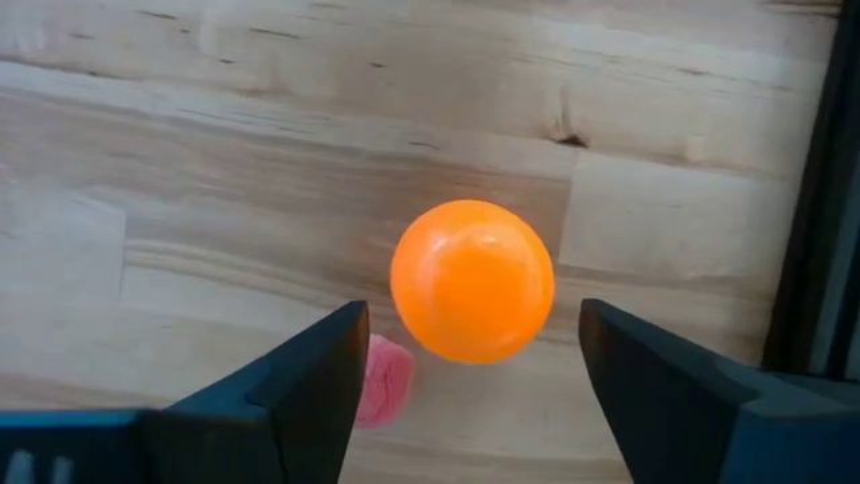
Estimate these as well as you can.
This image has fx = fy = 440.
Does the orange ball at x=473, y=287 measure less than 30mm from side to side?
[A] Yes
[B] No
[B]
